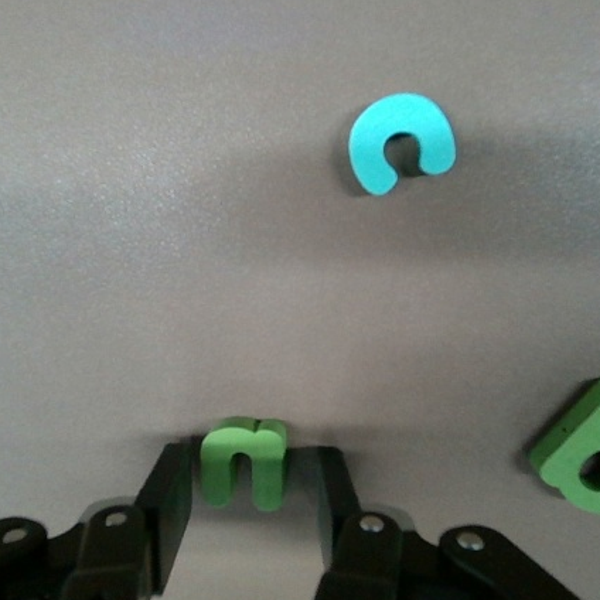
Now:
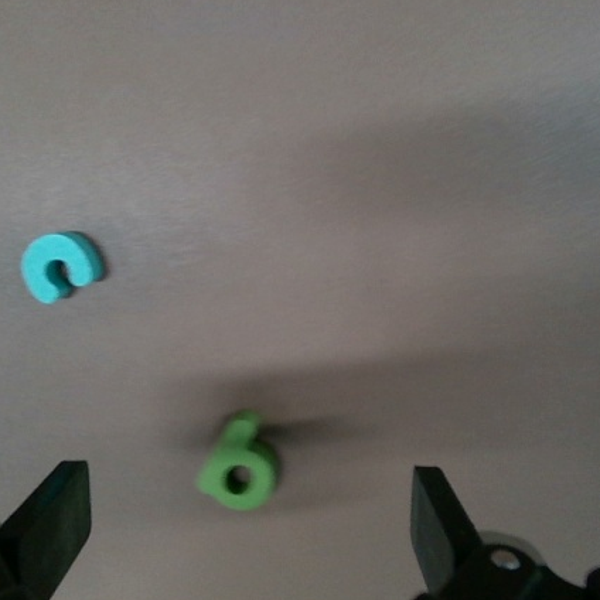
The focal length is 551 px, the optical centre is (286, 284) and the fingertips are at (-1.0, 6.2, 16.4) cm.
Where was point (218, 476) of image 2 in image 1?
[575, 464]
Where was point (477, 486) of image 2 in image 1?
out of view
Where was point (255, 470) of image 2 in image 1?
out of view
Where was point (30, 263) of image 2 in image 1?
[364, 134]
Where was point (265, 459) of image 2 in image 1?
out of view
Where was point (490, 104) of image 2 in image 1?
out of view
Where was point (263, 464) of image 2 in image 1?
out of view
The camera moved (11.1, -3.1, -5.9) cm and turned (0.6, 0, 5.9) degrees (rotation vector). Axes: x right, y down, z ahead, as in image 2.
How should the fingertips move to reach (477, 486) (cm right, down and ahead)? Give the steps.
Match in image 1: out of view, so can't triangulate
Depth ~ 19.5 cm
Right of the camera = (x - centre x) * depth / focal length = (477 - 286) * 19.5 / 551 = 6.8 cm
Down from the camera = (y - centre y) * depth / focal length = (486 - 284) * 19.5 / 551 = 7.1 cm
From the fingertips = (right, down, depth) - fingertips = (6.8, 7.1, 19.5) - (-1.0, 6.2, 16.4) = (7.8, 0.9, 3.1) cm
Would the fingertips close on that exact spot? no
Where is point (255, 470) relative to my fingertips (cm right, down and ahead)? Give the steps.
Match in image 1: out of view, so can't triangulate
Depth ~ 19.4 cm
Right of the camera = (x - centre x) * depth / focal length = (255 - 286) * 19.4 / 551 = -1.1 cm
Down from the camera = (y - centre y) * depth / focal length = (470 - 284) * 19.4 / 551 = 6.5 cm
From the fingertips = (right, down, depth) - fingertips = (-1.1, 6.5, 19.4) - (-1.0, 6.2, 16.4) = (-0.1, 0.3, 3.0) cm
Would the fingertips close on that exact spot? no
